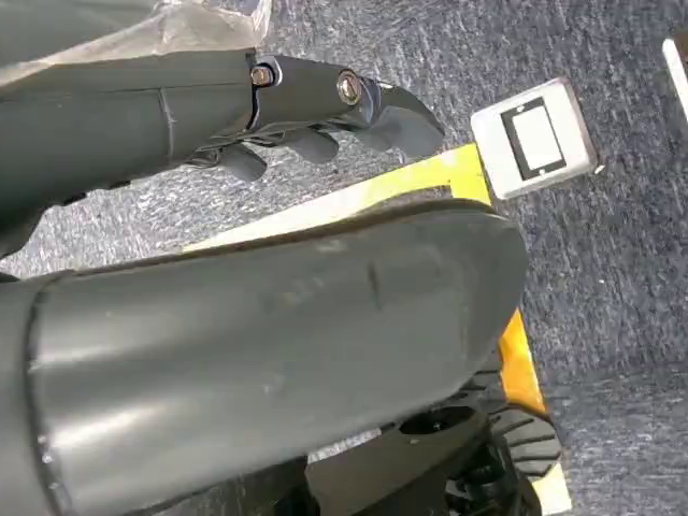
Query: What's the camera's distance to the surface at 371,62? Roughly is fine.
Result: It's about 0.55 m away.
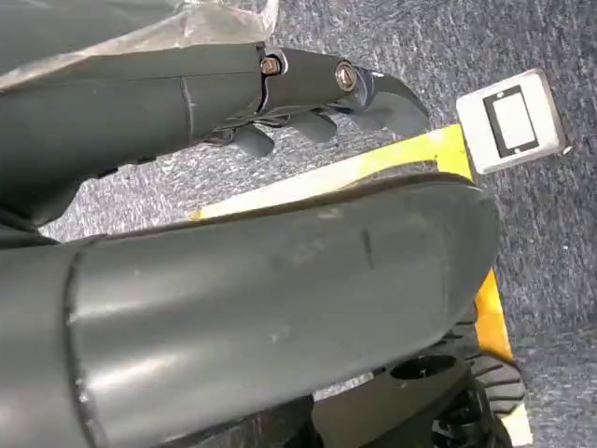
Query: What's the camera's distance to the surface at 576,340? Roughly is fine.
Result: It's about 0.51 m away.
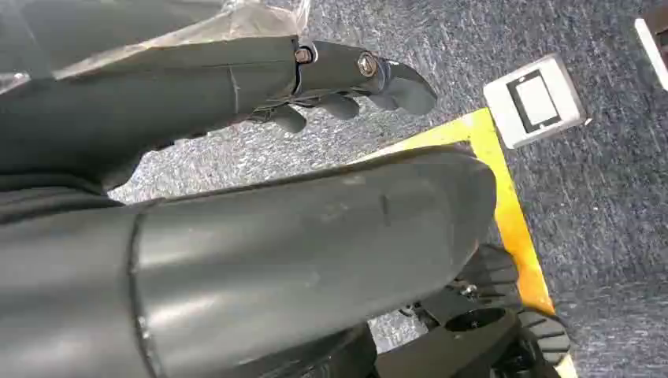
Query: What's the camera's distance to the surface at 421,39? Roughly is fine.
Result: It's about 0.52 m away.
